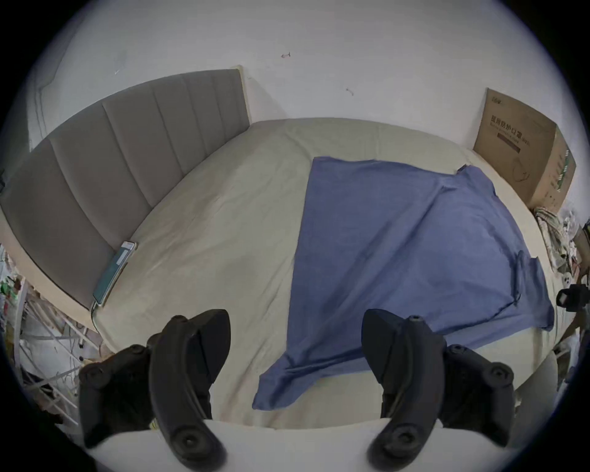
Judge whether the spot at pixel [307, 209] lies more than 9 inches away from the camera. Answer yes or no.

Yes.

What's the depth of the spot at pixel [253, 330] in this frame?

It's roughly 0.179 meters from the lens.

